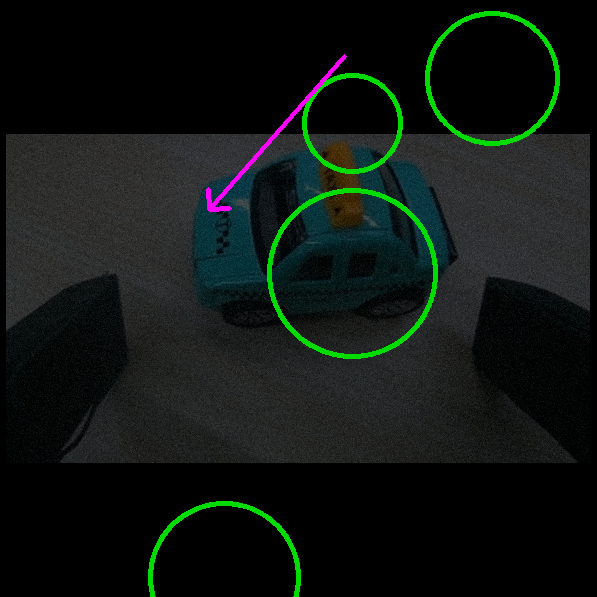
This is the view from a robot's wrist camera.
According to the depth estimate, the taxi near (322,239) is 7.6 cm from the camera.
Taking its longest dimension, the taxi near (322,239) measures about 6.2 cm.
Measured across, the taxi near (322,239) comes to 4.0 cm.
